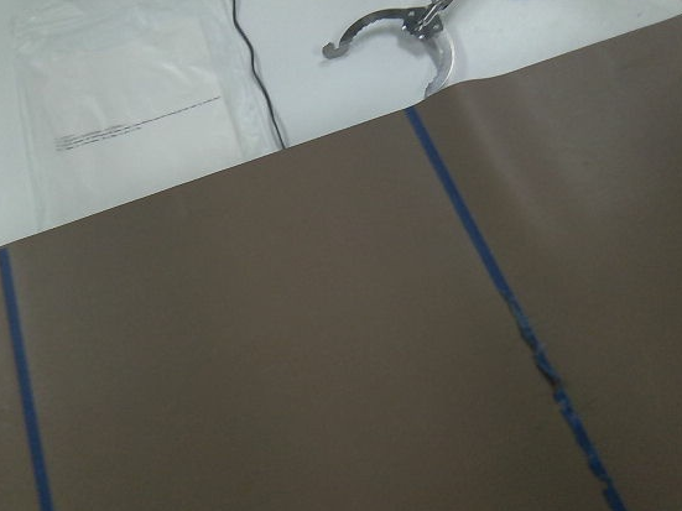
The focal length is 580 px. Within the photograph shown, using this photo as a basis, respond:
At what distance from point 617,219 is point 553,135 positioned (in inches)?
3.74

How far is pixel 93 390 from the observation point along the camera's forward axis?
469 mm

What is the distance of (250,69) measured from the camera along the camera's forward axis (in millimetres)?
709

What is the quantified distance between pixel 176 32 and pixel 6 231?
322mm

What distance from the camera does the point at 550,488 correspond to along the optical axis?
0.423 m

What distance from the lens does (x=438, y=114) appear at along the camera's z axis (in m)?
0.544

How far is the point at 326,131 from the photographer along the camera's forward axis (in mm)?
671

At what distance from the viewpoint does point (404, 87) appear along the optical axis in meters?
0.686

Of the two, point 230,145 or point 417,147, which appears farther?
point 230,145

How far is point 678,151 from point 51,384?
578 mm

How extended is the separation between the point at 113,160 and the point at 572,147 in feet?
1.639

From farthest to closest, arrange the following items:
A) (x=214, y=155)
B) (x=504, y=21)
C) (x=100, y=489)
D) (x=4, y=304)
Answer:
1. (x=504, y=21)
2. (x=214, y=155)
3. (x=4, y=304)
4. (x=100, y=489)

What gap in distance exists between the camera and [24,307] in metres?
0.499

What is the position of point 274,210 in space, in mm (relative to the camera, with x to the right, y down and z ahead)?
(-60, -40, 518)

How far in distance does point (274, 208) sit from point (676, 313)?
0.345m

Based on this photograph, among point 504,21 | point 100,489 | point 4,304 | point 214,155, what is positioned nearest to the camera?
point 100,489

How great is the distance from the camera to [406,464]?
0.435m

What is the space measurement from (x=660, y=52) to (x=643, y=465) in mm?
381

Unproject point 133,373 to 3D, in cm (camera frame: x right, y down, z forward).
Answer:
(-17.2, 9.7, 47.2)

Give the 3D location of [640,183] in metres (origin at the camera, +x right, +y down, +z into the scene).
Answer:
(0.262, -0.063, 0.507)

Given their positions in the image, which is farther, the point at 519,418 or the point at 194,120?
the point at 194,120

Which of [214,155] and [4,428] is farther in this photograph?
[214,155]

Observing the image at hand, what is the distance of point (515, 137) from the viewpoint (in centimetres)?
53.1
